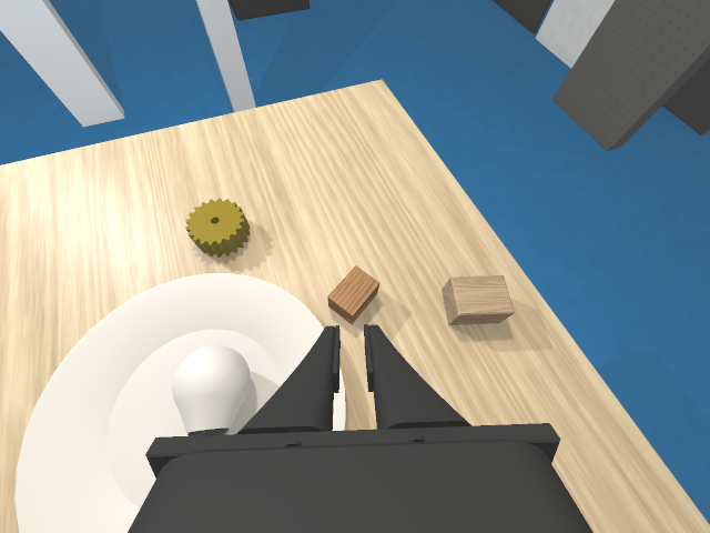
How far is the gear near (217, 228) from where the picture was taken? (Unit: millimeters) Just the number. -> 286
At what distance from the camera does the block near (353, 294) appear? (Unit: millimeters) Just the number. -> 259
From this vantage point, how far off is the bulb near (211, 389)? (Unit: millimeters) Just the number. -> 197
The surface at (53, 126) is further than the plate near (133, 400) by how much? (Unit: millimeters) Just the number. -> 1457
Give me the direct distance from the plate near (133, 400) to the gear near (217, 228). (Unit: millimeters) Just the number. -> 151
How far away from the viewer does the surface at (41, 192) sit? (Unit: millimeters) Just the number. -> 326
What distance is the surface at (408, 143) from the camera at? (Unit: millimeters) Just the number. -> 380
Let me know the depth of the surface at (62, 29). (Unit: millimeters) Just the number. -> 1349
